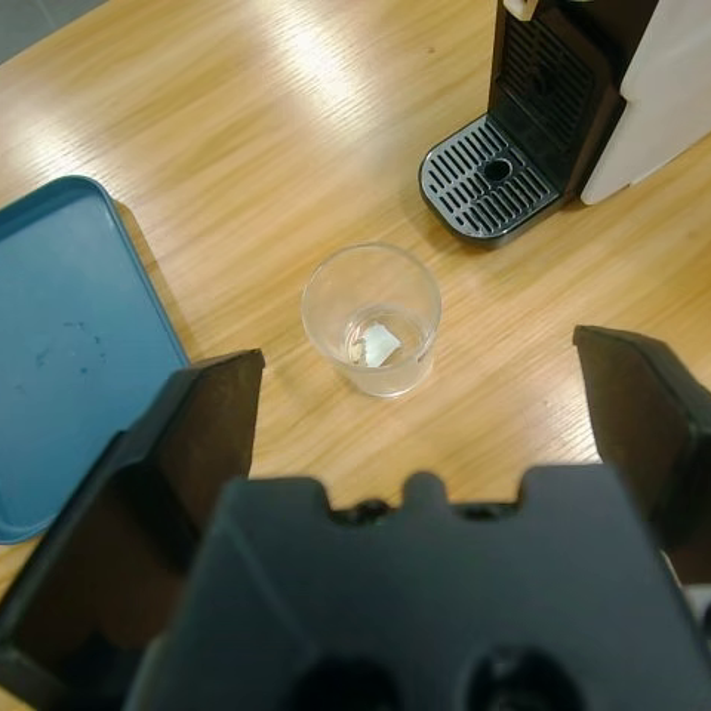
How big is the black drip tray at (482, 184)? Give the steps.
Actual size ≈ 8.1 cm
Opposite edges: (443, 143), (519, 226)
Size in pixels = √((519 − 443)² + (226 − 143)²) = 113 px
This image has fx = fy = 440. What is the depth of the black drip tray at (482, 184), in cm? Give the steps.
Depth = focal length × actual size ÷ size in pixels = 440 × 8.1 ÷ 113 = 31.5 cm
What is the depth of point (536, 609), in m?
0.044
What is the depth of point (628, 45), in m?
0.192
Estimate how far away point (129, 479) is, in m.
0.072
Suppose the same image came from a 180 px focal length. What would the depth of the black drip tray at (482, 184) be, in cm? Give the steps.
Depth = focal length × actual size ÷ size in pixels = 180 × 8.1 ÷ 113 = 12.9 cm
